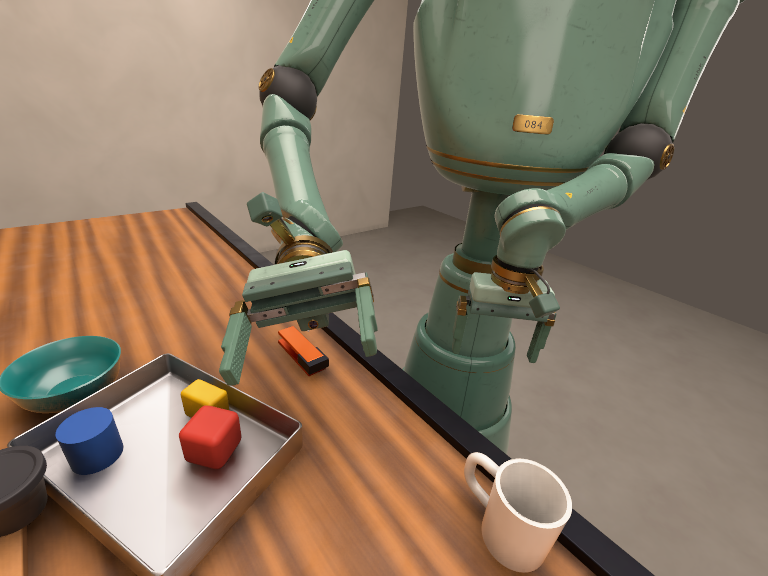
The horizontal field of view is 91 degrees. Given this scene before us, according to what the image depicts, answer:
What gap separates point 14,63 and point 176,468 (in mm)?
2374

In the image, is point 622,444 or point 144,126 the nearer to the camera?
point 622,444

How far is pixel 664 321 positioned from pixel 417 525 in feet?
9.28

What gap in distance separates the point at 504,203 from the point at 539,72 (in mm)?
224

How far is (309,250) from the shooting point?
0.41 metres

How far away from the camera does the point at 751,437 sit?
166.7 cm

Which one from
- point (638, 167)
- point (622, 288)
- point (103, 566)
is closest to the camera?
point (103, 566)

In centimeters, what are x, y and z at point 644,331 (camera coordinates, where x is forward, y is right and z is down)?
(238.9, 165.3, 27.6)

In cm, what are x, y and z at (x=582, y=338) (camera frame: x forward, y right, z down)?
(226.1, 119.2, 30.3)

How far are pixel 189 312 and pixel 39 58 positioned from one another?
206.5 centimetres

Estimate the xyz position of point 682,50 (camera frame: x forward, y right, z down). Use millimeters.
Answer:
(557, 441, -351)

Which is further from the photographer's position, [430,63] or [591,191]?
[430,63]

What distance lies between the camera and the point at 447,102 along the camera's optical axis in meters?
0.60

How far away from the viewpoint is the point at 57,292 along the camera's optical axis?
70.4 cm

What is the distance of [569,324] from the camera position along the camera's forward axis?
94.16 inches

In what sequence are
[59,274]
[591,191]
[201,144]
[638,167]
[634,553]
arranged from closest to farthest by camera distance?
[591,191] < [638,167] < [59,274] < [634,553] < [201,144]

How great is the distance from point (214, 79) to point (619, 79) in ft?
7.95

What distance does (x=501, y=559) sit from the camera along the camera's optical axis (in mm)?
349

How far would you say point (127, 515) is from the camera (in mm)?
363

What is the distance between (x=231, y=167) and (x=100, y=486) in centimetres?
253.3

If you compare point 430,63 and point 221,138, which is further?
point 221,138

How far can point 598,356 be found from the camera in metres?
2.11

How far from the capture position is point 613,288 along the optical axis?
291.7 cm
